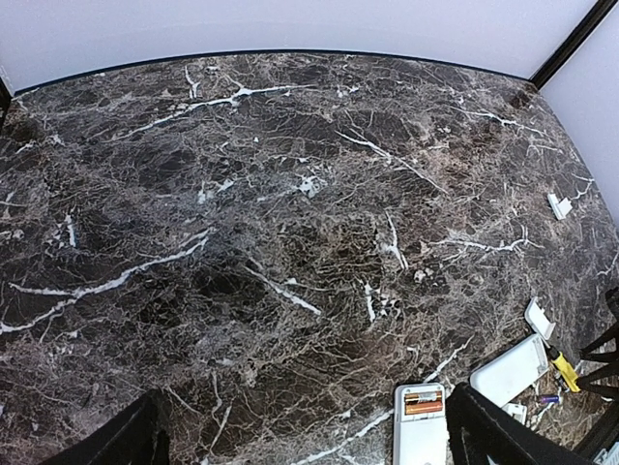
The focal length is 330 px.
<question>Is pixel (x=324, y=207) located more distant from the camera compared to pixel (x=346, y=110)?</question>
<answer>No</answer>
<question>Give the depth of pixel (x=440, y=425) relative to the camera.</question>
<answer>27.1 cm</answer>
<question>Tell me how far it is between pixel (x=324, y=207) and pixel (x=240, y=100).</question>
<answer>18.1 cm</answer>
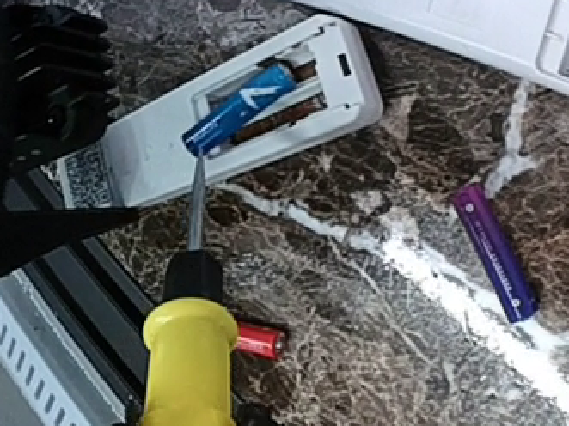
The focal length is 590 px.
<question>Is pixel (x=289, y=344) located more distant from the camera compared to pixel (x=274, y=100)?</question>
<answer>Yes</answer>
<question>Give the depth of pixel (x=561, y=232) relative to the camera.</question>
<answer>16.2 cm</answer>
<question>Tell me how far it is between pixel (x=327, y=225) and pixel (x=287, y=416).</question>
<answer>7.7 cm</answer>
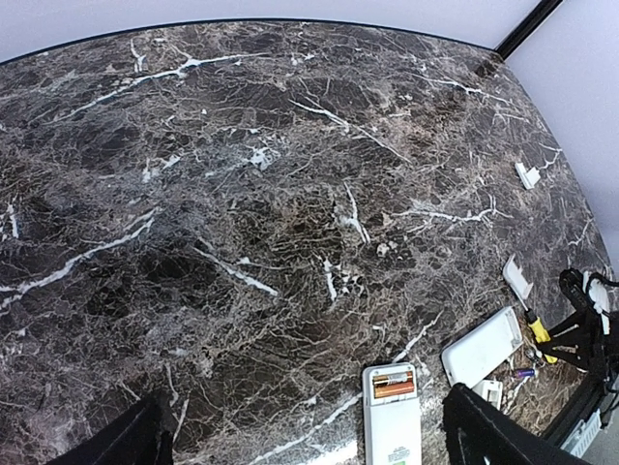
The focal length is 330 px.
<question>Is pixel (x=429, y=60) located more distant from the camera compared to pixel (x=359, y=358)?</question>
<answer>Yes</answer>
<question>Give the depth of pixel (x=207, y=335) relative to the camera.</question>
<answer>26.3 cm</answer>
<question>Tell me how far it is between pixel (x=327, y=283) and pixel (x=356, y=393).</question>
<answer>10.9 cm</answer>
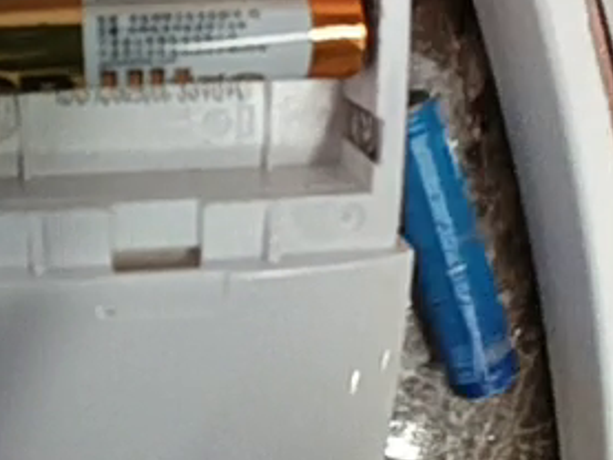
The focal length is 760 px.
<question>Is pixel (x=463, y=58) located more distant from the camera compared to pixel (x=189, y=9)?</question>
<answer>Yes</answer>
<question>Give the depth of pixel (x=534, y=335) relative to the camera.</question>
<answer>11.2 cm</answer>
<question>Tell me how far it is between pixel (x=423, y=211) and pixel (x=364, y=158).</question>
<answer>1.4 cm</answer>
